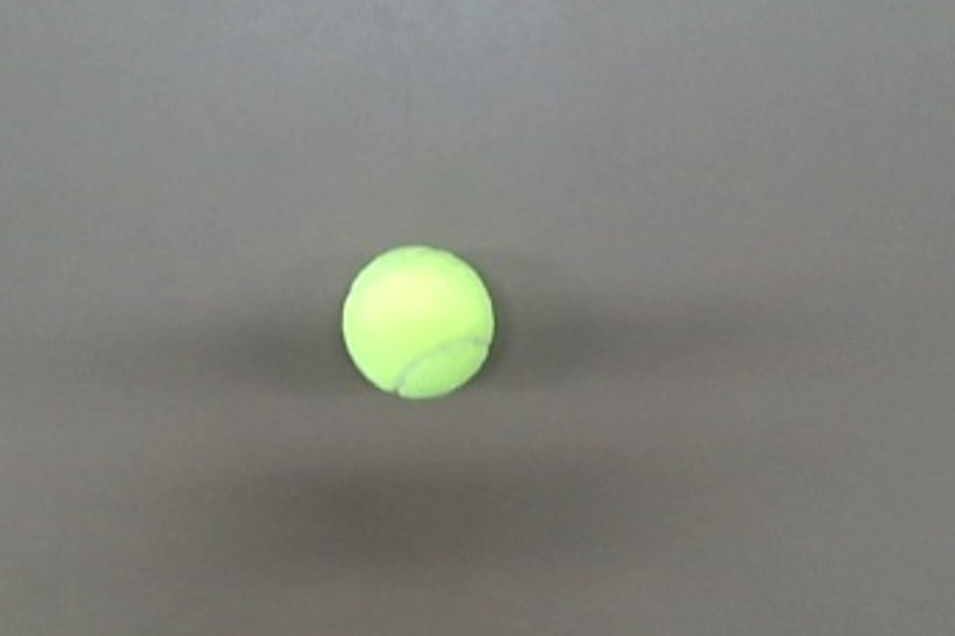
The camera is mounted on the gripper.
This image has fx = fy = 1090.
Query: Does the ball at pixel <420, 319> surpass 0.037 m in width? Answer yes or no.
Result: Yes.
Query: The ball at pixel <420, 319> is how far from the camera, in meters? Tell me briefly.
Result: The depth is 0.458 m.
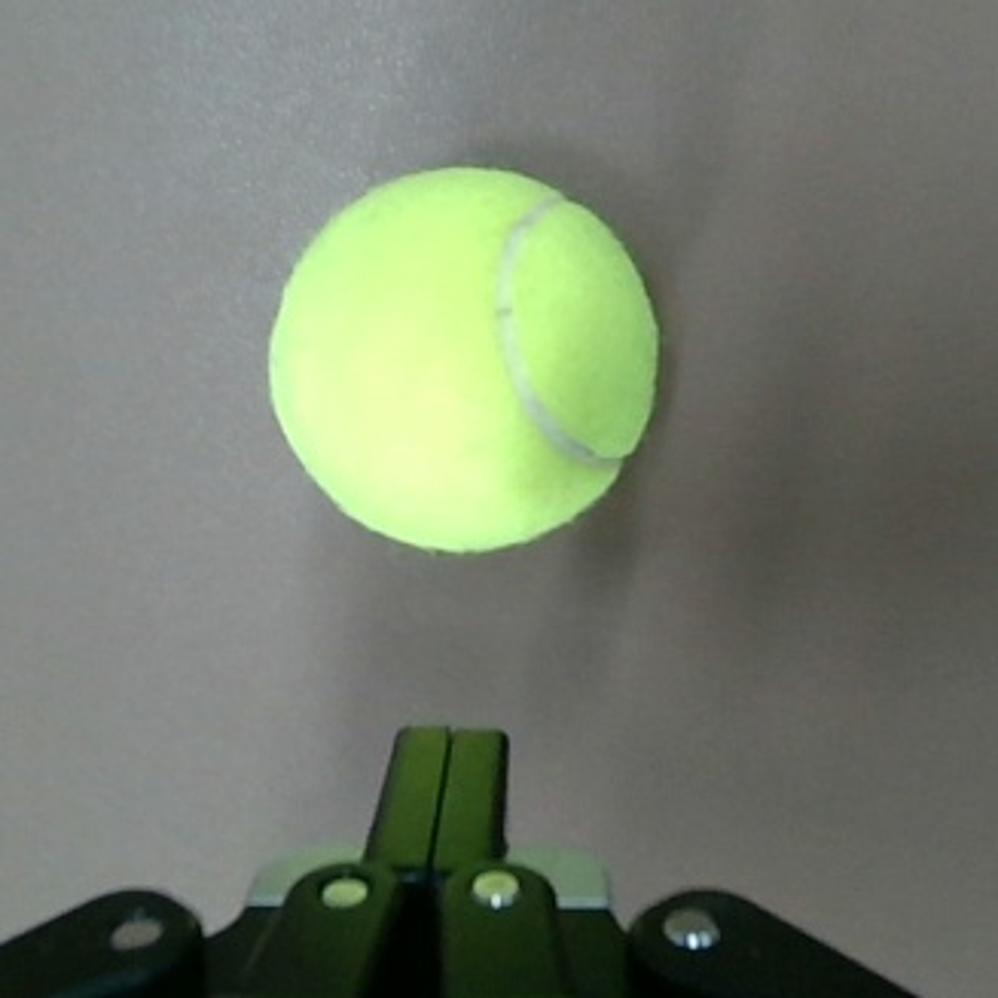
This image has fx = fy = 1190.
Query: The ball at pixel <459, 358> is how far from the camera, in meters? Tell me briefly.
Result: The depth is 0.188 m.
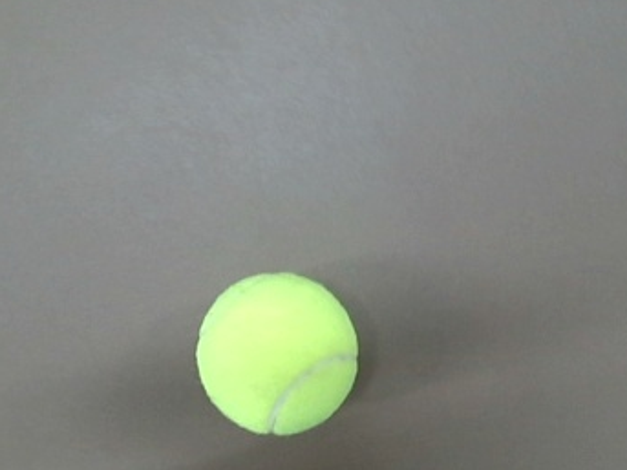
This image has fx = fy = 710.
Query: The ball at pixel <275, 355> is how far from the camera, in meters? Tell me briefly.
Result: The depth is 0.273 m.
